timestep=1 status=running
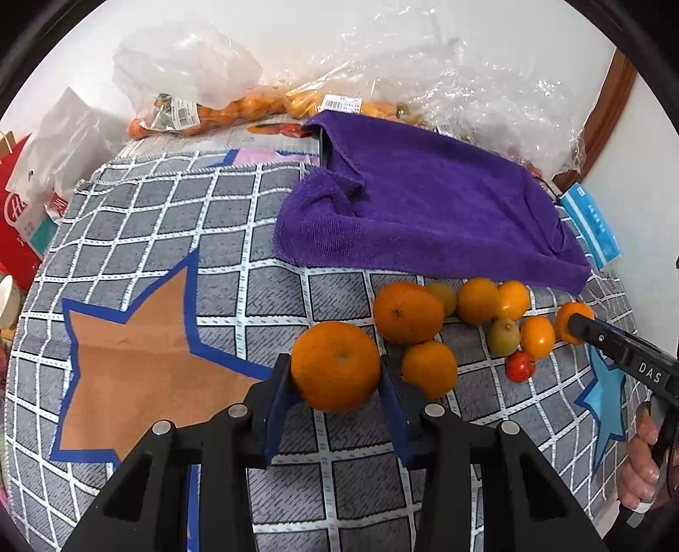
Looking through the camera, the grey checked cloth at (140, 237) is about 165 millimetres away.
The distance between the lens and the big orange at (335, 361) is 98 millimetres.
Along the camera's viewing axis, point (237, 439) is 64 millimetres out.
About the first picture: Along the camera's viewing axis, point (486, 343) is 167 millimetres out.
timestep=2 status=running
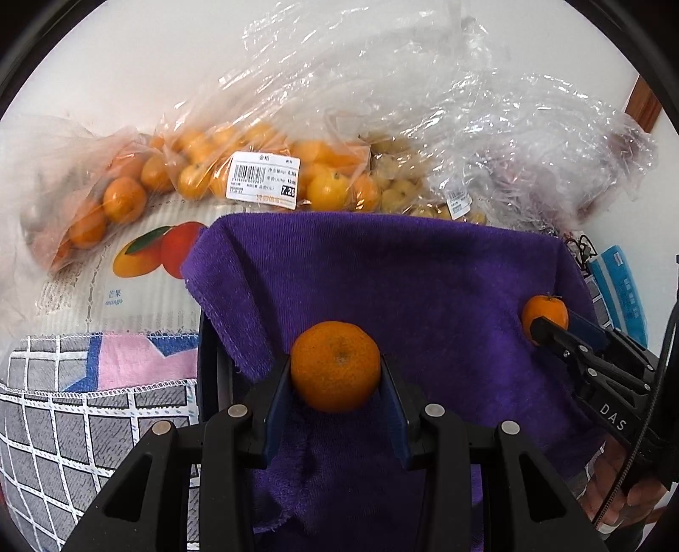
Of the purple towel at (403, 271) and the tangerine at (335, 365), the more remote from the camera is the purple towel.
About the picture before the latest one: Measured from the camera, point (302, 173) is 222 millimetres away.
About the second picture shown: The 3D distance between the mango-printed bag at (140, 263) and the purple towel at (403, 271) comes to 184 millimetres.
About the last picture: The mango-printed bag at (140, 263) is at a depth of 146 millimetres.
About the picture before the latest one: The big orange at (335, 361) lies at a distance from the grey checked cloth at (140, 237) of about 185 millimetres.
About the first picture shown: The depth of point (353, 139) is 263 millimetres.
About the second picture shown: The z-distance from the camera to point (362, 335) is 110 millimetres.
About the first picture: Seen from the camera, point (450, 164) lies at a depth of 290 millimetres.
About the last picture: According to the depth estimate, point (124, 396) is 105 millimetres from the camera.
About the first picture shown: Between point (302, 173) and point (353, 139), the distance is 94 millimetres.
